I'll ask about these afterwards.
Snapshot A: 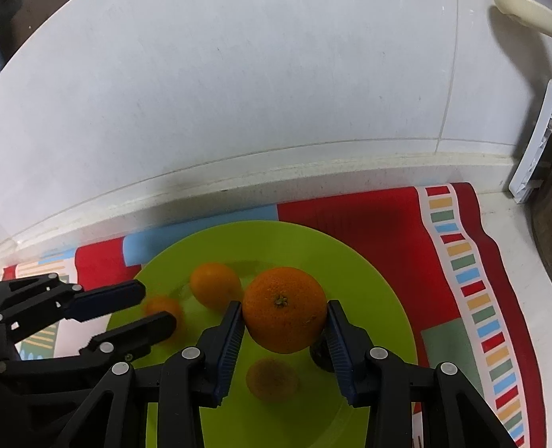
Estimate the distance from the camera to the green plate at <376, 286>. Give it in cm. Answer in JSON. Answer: {"result_cm": 14.5}
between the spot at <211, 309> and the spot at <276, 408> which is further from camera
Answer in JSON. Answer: {"result": "spot at <211, 309>"}
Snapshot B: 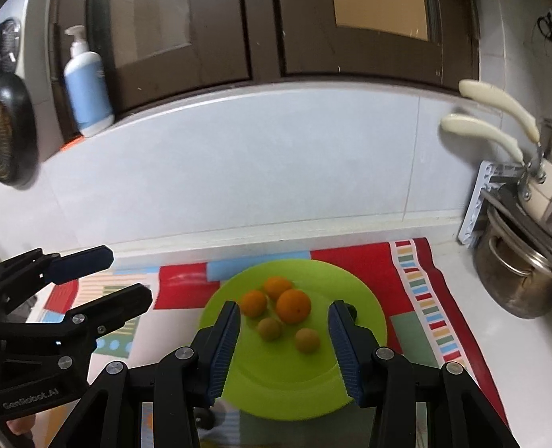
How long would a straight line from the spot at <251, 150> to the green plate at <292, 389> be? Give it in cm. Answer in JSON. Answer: {"result_cm": 27.6}
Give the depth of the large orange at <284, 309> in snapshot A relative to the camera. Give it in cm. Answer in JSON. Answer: {"result_cm": 9.7}
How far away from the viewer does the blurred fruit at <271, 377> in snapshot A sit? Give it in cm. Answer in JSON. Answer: {"result_cm": 11.2}
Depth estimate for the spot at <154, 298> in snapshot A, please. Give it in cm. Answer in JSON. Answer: {"result_cm": 15.2}
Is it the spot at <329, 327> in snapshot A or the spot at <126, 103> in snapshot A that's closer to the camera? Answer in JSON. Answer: {"result": "spot at <329, 327> in snapshot A"}
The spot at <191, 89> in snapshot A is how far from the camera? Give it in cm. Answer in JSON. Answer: {"result_cm": 14.5}
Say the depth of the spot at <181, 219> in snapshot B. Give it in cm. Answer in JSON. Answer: {"result_cm": 34.4}
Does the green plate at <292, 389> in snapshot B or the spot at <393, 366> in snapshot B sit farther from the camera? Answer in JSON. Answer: {"result": "green plate at <292, 389> in snapshot B"}
